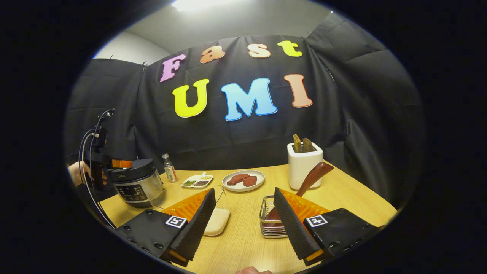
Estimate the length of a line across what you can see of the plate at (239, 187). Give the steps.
Real span ≈ 19.0 cm
Edges: (222, 183), (264, 179)
Span in the image = √((264 − 222)² + (183 − 179)²) = 42 px
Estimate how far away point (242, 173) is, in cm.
61.6
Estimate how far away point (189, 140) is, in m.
0.794
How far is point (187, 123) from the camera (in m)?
0.782
